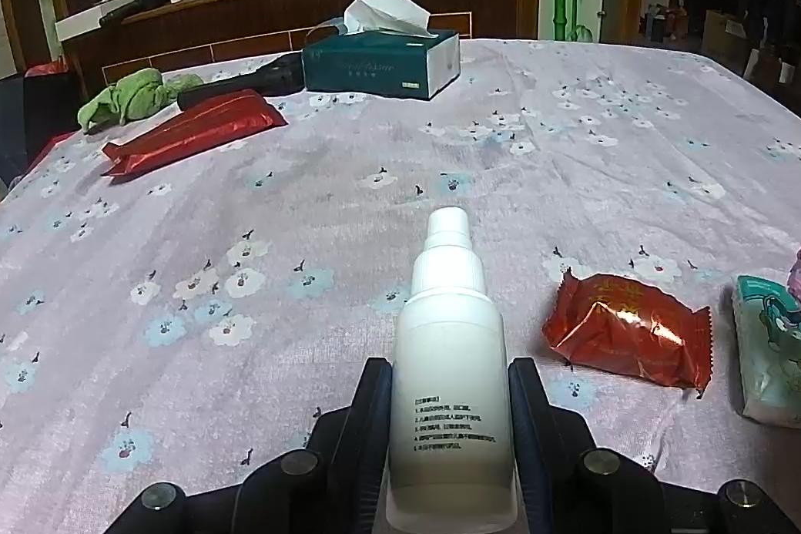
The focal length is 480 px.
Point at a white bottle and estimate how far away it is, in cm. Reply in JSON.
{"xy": [451, 434], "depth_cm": 9.6}
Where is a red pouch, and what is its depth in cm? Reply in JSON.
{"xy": [609, 322], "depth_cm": 17.0}
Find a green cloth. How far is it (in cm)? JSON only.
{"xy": [143, 92], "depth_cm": 43.8}
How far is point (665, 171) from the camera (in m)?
0.32
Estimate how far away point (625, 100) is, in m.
0.44
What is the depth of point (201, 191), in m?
0.31
